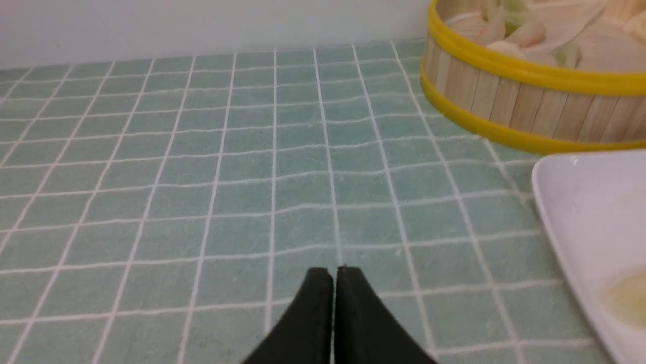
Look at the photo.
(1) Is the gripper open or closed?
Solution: It looks closed.
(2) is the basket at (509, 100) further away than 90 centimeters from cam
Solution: no
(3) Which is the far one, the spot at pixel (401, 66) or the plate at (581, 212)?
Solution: The spot at pixel (401, 66) is the more distant one.
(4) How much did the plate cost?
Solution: Can't tell from the photo.
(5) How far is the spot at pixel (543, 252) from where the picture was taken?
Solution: It's about 30.9 centimeters away.
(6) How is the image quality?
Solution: The image is a little soft and grainy, but the main objects are clear enough to make out.
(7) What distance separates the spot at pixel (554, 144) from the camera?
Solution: Estimated at 37.9 centimeters.
